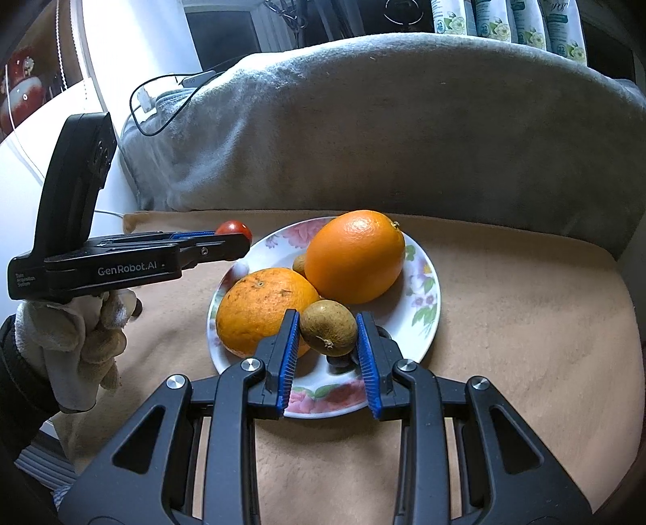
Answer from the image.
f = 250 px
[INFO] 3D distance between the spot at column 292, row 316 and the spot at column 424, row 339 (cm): 8.1
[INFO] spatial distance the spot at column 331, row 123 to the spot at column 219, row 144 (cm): 14.1
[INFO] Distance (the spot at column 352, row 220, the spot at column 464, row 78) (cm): 14.0
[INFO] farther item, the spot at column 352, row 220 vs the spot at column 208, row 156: spot at column 208, row 156
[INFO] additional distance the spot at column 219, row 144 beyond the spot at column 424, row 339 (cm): 11.5
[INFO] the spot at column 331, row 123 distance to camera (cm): 19.1
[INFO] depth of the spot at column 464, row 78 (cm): 12.5
